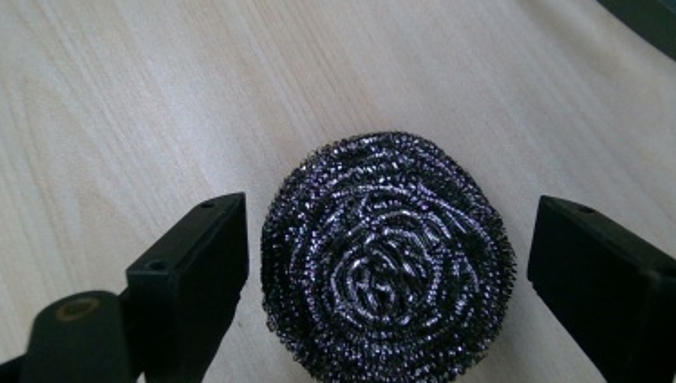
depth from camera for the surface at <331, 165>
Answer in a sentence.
I'd estimate 8.8 cm.
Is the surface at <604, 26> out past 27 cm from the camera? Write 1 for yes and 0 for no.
0
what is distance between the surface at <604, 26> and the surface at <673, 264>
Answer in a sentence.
They're about 8.8 cm apart.
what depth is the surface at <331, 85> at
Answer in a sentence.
Its depth is about 12.4 cm.
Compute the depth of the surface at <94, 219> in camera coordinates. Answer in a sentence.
That's 12.8 cm.
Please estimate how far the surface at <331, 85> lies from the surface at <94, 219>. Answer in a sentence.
The distance is about 8.7 cm.
